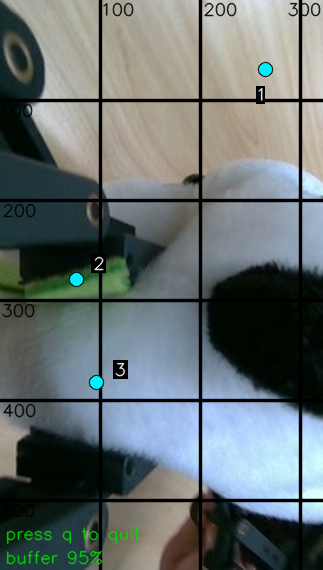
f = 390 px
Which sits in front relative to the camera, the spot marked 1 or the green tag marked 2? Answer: The green tag marked 2 is nearer.
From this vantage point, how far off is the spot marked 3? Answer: About 78 mm.
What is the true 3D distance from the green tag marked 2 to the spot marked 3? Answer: About 22 mm.
